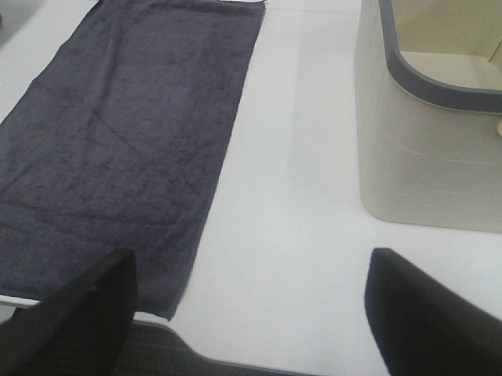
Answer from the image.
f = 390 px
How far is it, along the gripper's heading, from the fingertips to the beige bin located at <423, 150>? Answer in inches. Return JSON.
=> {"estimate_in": 8.6}
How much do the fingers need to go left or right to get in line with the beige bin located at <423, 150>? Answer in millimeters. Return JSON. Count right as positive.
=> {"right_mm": 152}
